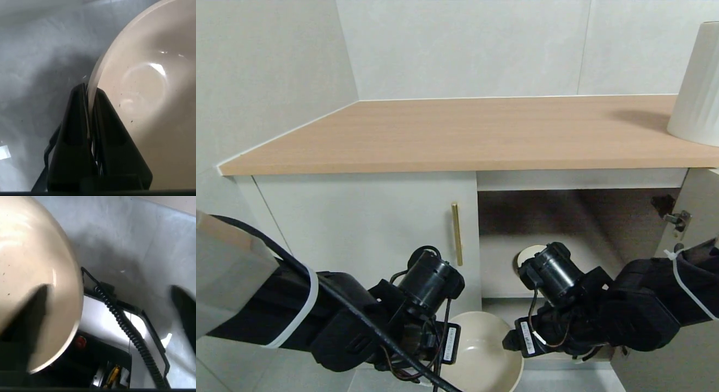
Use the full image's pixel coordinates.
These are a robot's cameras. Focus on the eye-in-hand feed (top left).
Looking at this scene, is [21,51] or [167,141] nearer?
[167,141]

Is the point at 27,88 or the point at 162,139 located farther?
the point at 27,88

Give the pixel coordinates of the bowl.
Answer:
(173, 98)

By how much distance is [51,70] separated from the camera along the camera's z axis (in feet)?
1.996

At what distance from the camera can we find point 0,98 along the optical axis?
59.1 centimetres

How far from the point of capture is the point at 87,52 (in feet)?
2.040

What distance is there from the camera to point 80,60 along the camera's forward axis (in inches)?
24.49

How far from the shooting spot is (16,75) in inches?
23.11

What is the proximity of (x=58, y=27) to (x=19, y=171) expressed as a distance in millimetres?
567

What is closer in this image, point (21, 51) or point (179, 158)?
point (179, 158)

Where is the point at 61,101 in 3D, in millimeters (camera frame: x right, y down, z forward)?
(-135, 13, 636)

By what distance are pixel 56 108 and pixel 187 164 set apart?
1.714ft

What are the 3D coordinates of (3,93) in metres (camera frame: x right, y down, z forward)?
(-0.337, -0.015, 0.590)

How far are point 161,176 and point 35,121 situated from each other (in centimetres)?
55.0

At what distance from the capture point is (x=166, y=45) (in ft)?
0.538

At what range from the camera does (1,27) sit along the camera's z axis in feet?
1.786

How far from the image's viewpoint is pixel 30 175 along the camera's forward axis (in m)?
0.677

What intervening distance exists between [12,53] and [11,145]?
34.0cm
